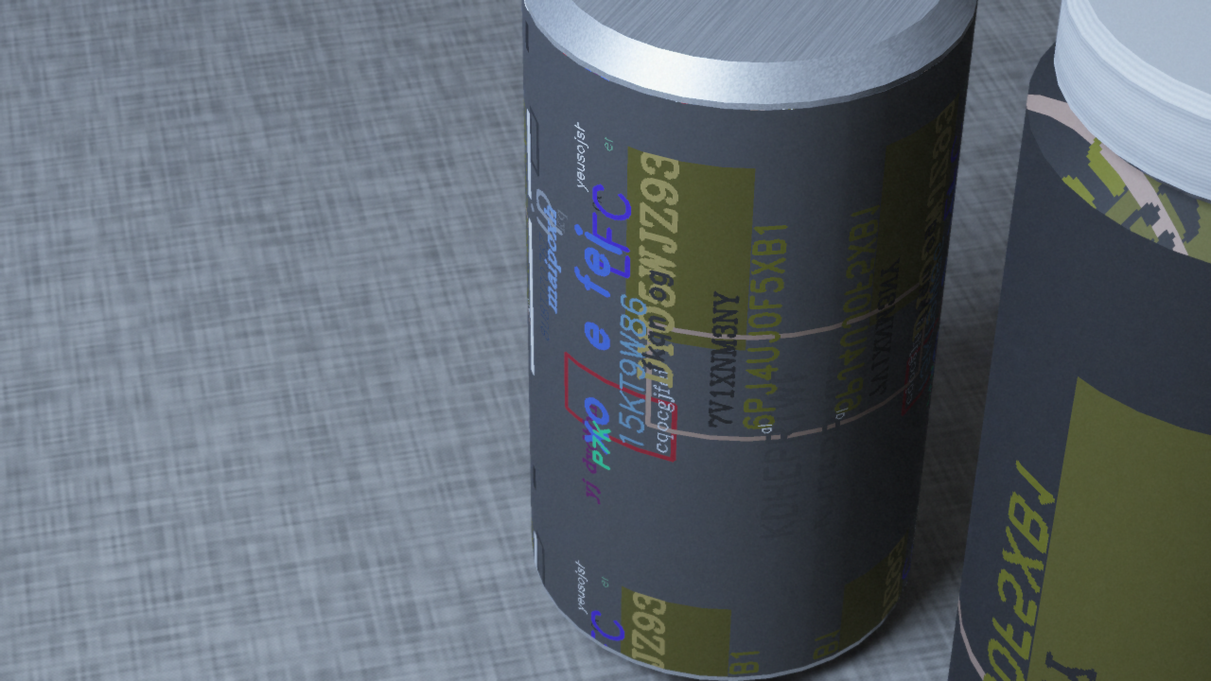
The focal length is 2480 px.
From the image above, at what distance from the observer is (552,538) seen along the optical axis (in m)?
0.411

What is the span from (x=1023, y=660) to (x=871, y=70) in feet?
0.296

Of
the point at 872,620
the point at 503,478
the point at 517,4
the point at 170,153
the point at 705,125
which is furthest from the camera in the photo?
the point at 517,4

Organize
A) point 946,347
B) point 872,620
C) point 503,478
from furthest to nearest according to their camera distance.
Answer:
point 946,347, point 503,478, point 872,620

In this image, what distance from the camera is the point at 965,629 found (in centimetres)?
38.1

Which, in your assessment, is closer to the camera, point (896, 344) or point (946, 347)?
point (896, 344)

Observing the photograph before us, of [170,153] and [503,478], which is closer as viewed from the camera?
[503,478]

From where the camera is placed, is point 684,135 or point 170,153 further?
point 170,153

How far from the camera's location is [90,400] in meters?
0.467

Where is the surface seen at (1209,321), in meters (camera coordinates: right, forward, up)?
(0.075, 0.307, 0.002)

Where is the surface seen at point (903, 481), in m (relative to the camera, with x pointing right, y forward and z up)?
(0.048, 0.400, -0.023)

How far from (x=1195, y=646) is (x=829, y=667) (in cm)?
8.8

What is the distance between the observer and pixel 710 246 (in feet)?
1.153

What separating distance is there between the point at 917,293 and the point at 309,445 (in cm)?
13.5

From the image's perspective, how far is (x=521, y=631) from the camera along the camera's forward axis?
0.422m

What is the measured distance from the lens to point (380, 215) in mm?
513

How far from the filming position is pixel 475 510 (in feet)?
1.459

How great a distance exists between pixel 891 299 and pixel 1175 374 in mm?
61

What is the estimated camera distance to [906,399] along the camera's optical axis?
0.386m

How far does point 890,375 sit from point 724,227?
4.5 cm

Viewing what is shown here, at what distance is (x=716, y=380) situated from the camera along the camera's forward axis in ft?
1.204

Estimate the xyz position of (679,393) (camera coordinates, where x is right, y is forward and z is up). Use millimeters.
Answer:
(11, 370, -8)

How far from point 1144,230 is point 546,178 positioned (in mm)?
96
